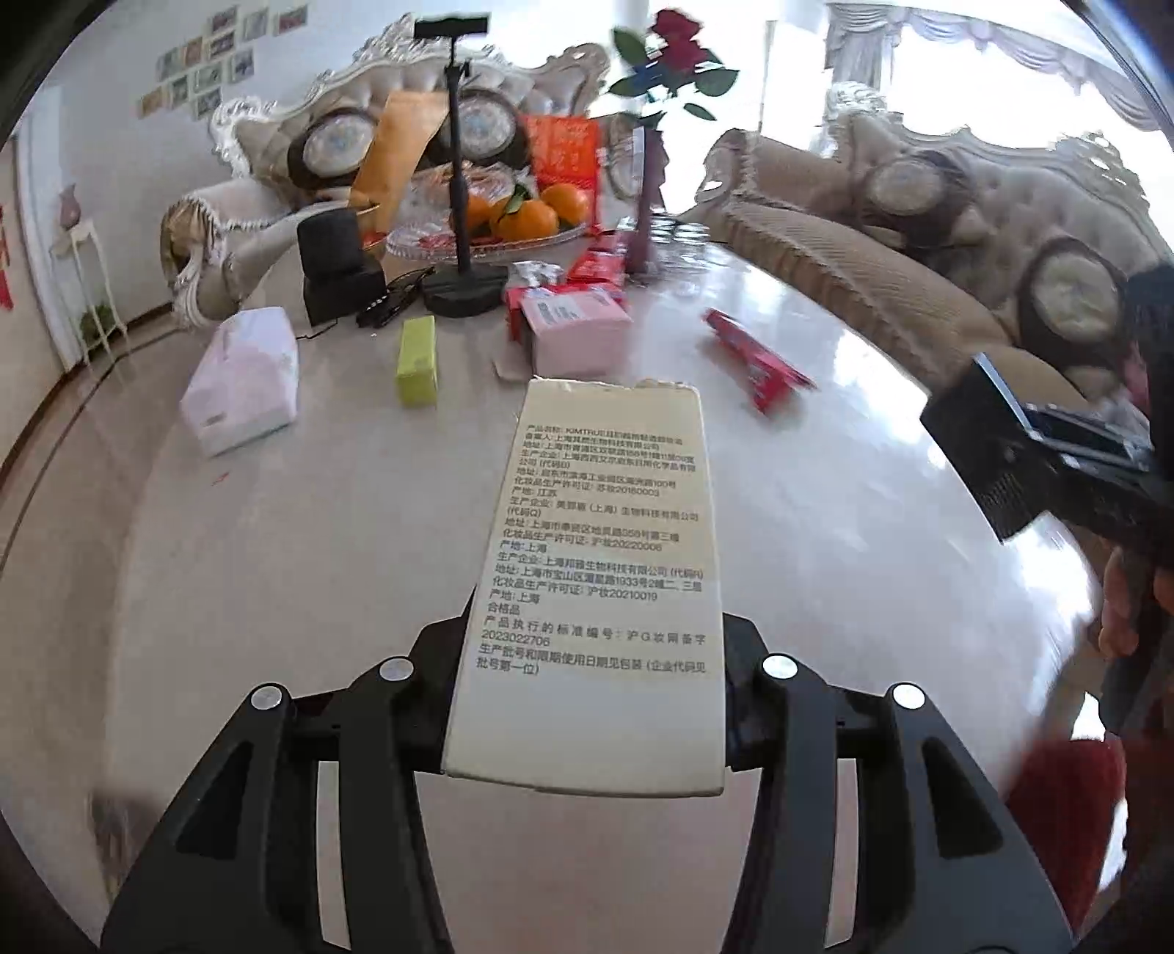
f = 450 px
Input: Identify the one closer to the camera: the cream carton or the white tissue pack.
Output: cream carton
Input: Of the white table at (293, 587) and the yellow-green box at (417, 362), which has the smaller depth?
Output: white table
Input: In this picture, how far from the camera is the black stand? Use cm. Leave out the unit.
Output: 43.8
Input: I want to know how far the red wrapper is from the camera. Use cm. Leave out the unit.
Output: 33.2
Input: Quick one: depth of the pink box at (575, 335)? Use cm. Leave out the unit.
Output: 31.9
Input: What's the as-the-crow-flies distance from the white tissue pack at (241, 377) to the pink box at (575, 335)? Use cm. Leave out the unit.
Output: 25.8
